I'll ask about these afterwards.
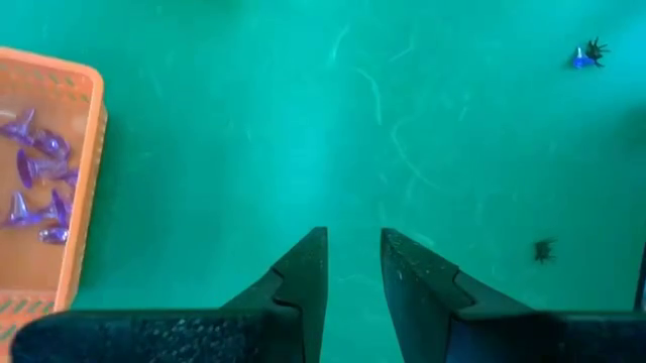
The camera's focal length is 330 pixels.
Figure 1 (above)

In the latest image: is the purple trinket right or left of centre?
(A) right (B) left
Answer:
B
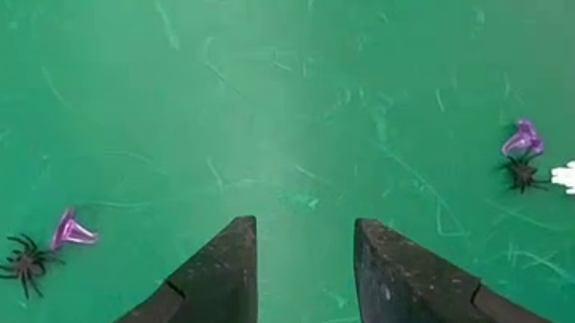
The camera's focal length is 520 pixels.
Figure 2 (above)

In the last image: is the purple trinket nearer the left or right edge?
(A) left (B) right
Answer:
A
